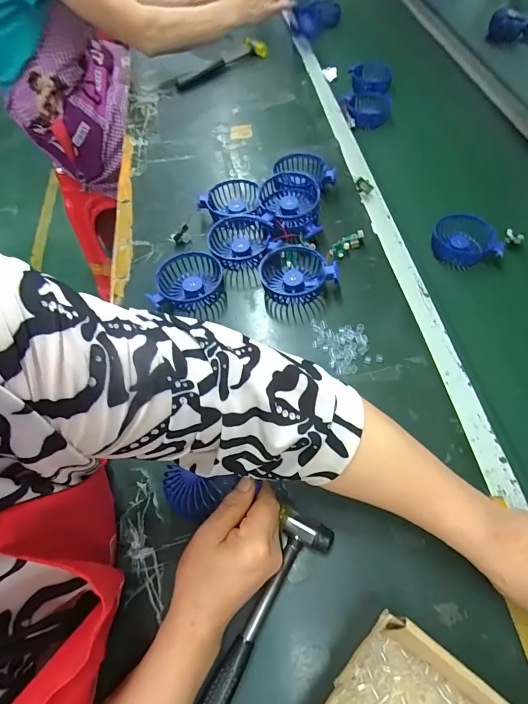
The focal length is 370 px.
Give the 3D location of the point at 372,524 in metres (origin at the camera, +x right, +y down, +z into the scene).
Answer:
(0.109, 0.173, 0.342)

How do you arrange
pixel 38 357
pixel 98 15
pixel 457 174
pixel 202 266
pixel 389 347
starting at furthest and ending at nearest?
1. pixel 457 174
2. pixel 98 15
3. pixel 202 266
4. pixel 389 347
5. pixel 38 357

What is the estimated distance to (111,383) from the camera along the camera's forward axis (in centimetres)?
18.9

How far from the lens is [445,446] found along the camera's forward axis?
1.236 feet

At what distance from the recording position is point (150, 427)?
209 mm

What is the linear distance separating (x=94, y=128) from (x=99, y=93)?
75mm

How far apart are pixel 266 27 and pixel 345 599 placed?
3.678 feet

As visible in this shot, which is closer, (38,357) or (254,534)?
(38,357)

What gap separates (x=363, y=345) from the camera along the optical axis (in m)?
0.451

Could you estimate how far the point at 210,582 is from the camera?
270 mm

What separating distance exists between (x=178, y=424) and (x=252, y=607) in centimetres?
20.7

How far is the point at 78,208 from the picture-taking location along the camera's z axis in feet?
3.971

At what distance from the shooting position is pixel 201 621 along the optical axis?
265 millimetres

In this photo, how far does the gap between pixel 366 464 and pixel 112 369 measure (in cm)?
18.9

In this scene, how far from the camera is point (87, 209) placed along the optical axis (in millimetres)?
1210

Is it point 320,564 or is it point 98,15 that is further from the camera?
point 98,15

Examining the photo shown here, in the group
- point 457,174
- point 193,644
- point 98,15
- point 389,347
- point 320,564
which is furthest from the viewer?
point 457,174

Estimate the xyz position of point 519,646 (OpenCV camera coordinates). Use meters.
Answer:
(0.218, 0.252, 0.275)

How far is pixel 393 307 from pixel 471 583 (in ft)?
1.065

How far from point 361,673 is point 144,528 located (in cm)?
23.4

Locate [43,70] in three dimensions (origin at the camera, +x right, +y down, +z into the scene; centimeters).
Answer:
(-48.0, -61.3, 90.9)

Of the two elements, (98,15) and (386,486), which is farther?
(98,15)

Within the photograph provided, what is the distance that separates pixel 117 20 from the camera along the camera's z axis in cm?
75.7
